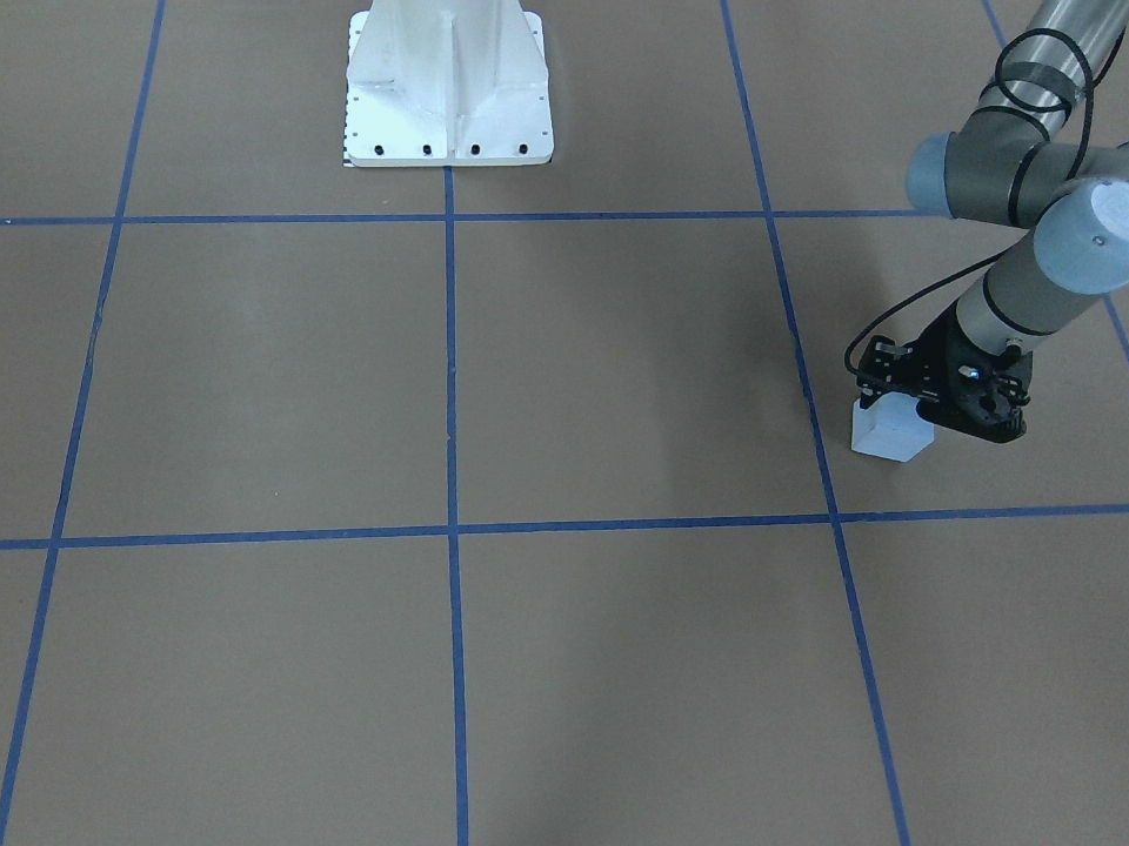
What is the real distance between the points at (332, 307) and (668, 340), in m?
0.39
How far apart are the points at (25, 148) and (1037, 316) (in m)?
1.12
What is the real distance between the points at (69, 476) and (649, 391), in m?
0.62
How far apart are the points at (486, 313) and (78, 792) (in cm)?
62.3
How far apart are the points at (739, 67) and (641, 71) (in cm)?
13.8
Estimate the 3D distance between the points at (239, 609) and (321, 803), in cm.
19.6
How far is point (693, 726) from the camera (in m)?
0.77
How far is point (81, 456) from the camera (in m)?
0.85
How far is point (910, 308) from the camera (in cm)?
97.7
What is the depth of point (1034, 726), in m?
0.78
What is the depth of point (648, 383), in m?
0.92
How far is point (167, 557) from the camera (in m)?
0.81
